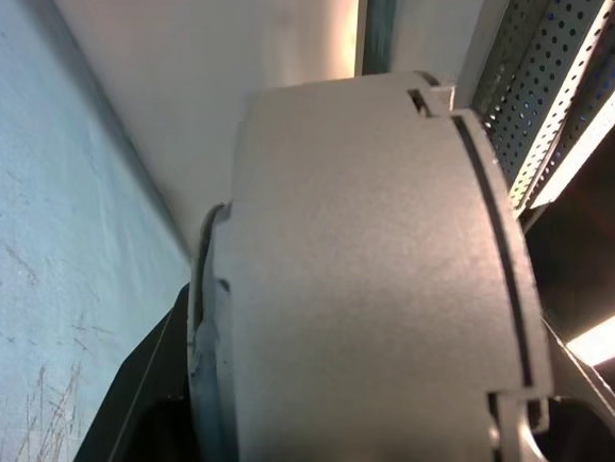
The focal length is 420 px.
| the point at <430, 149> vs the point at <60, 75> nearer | point at <430, 149> |
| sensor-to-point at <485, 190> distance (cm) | 6.4 |
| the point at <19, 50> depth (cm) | 34.0 |
